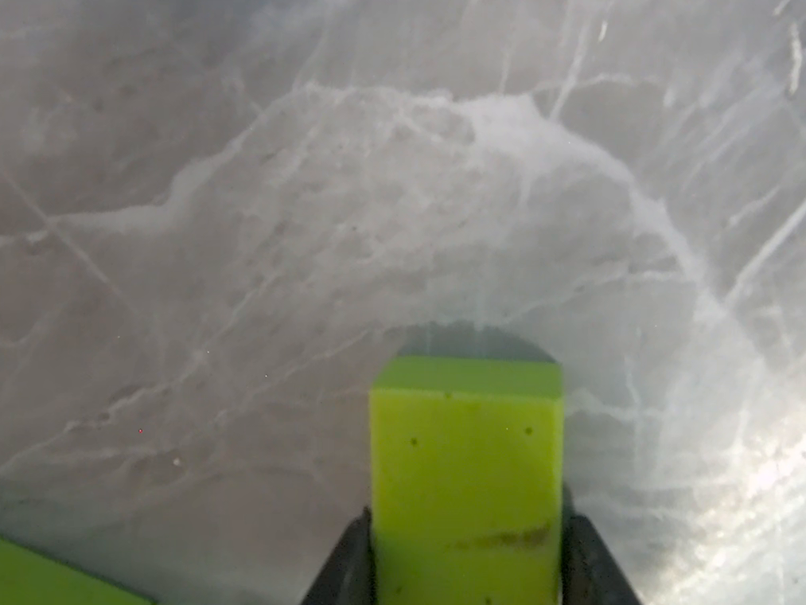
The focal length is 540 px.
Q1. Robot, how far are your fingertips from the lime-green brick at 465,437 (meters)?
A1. 0.027 m.

